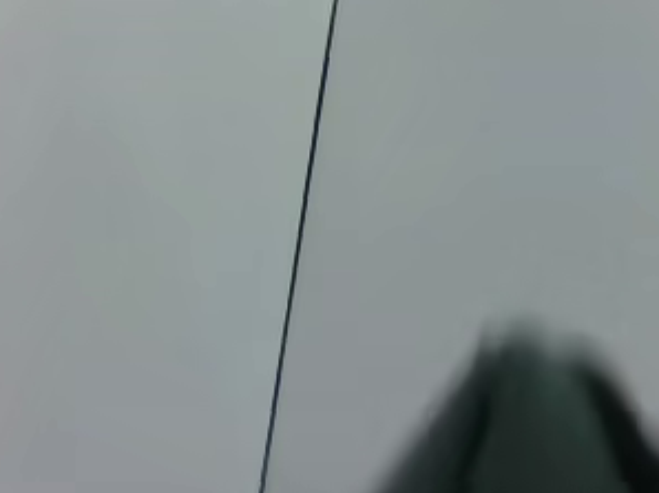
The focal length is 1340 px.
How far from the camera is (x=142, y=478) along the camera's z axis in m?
0.816

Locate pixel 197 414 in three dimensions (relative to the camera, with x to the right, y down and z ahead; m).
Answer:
(-0.084, 0.108, 0.873)

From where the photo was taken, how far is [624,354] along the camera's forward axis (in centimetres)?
92.1

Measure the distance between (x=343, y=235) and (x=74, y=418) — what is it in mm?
311

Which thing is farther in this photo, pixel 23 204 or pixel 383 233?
pixel 383 233

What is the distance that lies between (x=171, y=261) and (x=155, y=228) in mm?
28

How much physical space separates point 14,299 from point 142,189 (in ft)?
0.440

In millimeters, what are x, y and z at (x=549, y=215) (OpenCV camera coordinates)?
(158, -22, 967)

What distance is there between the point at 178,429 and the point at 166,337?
2.44 inches

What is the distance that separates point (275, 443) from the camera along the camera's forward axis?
96.2 cm

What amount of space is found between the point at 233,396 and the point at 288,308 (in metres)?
0.099

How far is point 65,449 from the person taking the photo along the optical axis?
743 millimetres

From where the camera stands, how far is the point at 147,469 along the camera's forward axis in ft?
2.694

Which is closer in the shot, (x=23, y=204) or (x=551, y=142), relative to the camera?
(x=23, y=204)

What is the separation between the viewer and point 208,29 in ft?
2.875

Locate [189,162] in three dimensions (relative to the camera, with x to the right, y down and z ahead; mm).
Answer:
(-89, -54, 855)

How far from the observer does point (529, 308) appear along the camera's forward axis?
949 mm

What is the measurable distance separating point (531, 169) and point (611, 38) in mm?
118

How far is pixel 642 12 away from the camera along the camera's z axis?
1000 millimetres

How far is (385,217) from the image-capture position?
0.998 meters
